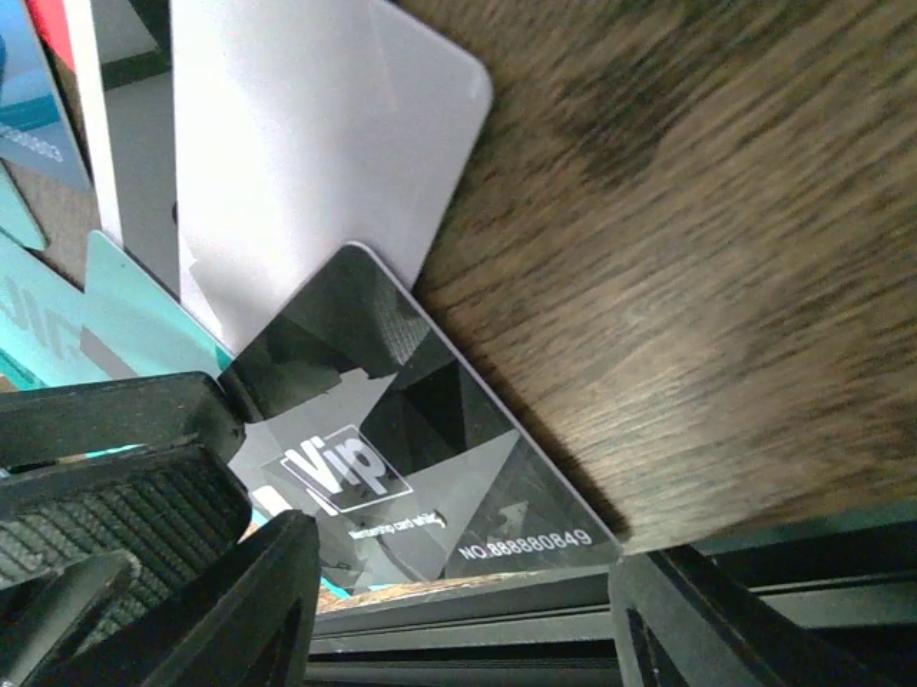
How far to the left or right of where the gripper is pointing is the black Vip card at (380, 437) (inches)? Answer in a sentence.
It's 0.5 in to the left.
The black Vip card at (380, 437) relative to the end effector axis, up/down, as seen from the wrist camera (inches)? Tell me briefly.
0.9 in up relative to the gripper axis.
